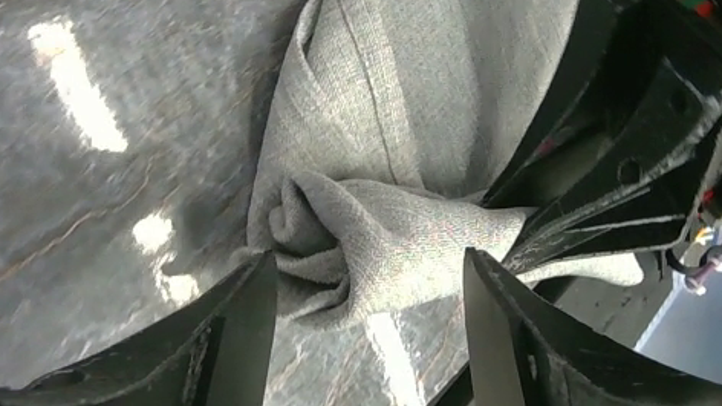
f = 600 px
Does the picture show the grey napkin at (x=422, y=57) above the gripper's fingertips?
Yes
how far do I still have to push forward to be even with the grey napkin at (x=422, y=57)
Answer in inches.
Approx. 4.3 in
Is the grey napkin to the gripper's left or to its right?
Right
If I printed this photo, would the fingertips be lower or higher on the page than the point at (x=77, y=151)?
Lower
